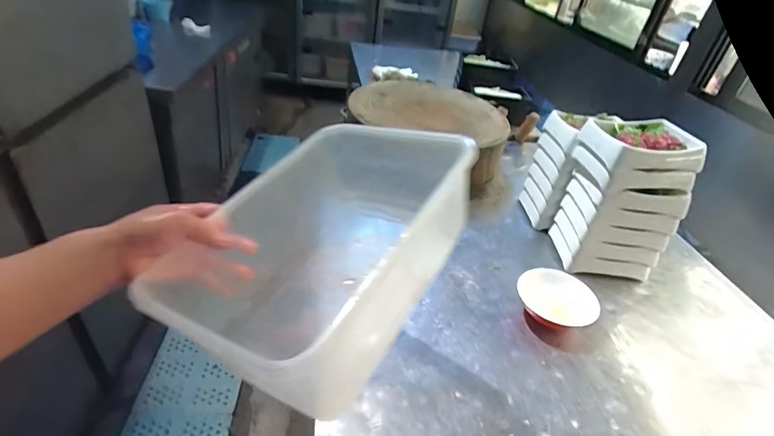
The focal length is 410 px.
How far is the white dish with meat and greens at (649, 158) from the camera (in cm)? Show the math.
Opposite edges: (578, 144), (707, 146)
True size: about 21.9 cm
Apparent size = sqrt((707 - 578)^2 + (146 - 144)^2) = 129 px
Depth = focal length * true size / apparent size = 410 * 21.9 / 129 = 69.6 cm
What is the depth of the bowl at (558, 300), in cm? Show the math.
Opposite edges: (519, 297), (597, 297)
True size: about 12.7 cm
Apparent size = 597 - 519 = 78 px
Depth = focal length * true size / apparent size = 410 * 12.7 / 78 = 66.8 cm
